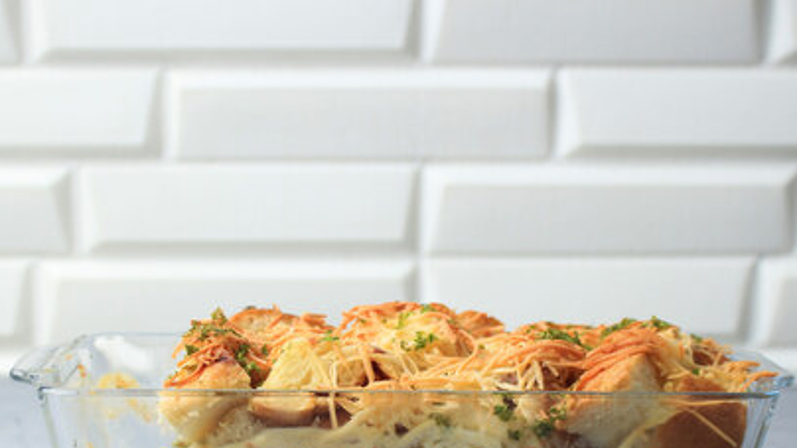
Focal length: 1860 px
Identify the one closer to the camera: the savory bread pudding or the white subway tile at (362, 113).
the savory bread pudding
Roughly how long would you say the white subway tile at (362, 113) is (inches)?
8.7 inches
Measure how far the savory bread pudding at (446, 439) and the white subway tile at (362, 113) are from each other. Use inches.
19.6 inches
